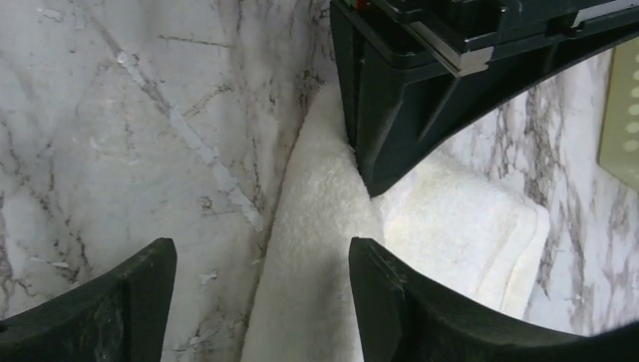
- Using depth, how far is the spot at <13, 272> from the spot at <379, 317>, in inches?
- ~4.6 inches
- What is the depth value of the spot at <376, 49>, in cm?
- ~13.4 centimetres
